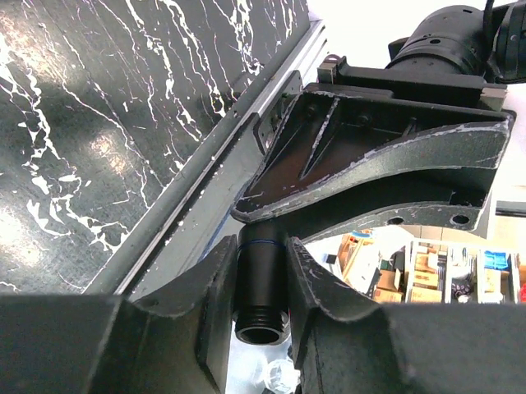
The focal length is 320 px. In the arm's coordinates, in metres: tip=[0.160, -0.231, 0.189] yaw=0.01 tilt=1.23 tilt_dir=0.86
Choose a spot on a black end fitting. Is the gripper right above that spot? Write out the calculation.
Black end fitting: pixel (261, 295)
Spot straight below the gripper: (260, 241)
Gap right in the picture ≈ -0.022 m
Gap up in the picture ≈ -0.017 m
Picture right, in the arm's axes = (cos(yaw), sin(yaw)) = (cos(0.01), sin(0.01)) = (1.000, 0.010)
Picture up, in the arm's axes = (-sin(yaw), cos(yaw)) = (-0.010, 1.000)
Move = gap right · picture right + gap up · picture up = -0.022 · (1.000, 0.010) + (-0.017) · (-0.010, 1.000) = (-0.022, -0.017) m
Target = tip + move = (0.160, -0.231) + (-0.022, -0.017) = (0.138, -0.248) m
Length of the move = √((-0.022)² + (-0.017)²) = 0.028 m
Lined up (within 0.02 m)? 0.028 ≥ 0.02, so no
